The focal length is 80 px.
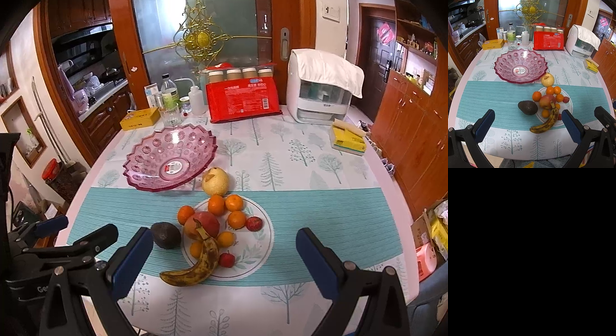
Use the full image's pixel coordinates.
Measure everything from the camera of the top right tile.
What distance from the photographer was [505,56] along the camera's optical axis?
439 mm

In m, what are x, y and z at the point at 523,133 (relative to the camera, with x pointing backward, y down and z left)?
(-0.268, 0.194, 0.032)

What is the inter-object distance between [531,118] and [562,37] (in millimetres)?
661

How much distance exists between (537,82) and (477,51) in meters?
1.717

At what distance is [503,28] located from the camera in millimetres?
598

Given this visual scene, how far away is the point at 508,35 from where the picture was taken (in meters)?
0.574

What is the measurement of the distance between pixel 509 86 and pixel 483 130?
328mm

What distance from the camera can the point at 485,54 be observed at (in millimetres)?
530

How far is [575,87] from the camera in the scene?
0.432 m

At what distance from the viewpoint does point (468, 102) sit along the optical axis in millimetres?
302

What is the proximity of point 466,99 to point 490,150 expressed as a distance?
0.281 metres

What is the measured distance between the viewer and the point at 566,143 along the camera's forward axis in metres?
0.252

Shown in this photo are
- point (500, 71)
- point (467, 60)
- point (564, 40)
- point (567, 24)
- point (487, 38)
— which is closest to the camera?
point (500, 71)

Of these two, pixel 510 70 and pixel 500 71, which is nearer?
pixel 500 71

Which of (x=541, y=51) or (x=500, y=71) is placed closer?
(x=500, y=71)

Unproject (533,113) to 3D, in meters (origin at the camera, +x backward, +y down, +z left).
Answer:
(-0.292, 0.113, -0.008)

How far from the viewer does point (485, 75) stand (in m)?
0.411
